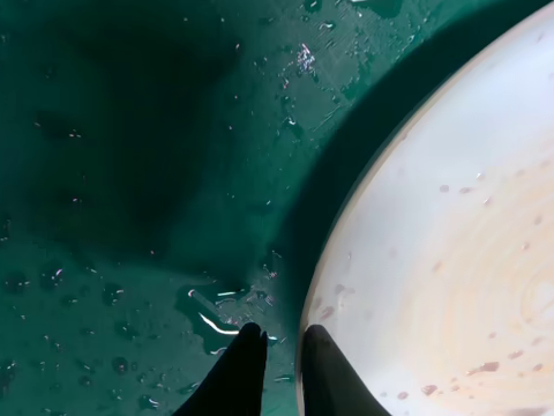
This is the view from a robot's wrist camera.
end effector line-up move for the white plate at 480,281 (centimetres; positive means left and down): (-6.2, -0.1)
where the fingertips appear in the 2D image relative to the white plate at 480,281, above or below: below
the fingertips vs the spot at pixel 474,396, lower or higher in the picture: higher
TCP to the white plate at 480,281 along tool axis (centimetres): 2.4
